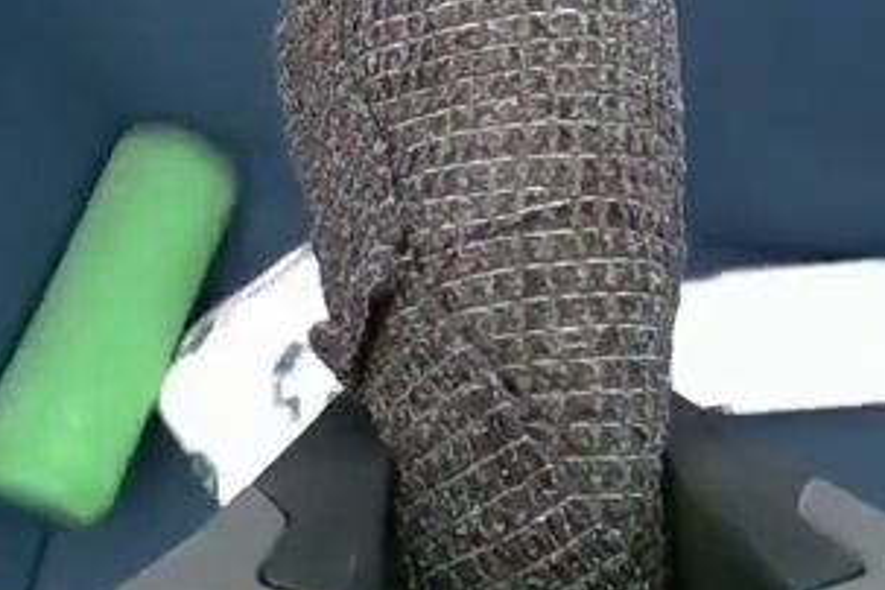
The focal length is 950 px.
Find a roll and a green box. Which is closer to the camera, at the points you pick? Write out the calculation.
Roll: pixel (486, 191), depth ≈ 7.8 cm
Green box: pixel (103, 360), depth ≈ 21.4 cm
Compare the depths: 7.8 < 21.4
Answer: roll
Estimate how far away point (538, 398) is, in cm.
7.5
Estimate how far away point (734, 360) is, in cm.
24.2
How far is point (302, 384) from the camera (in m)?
0.218
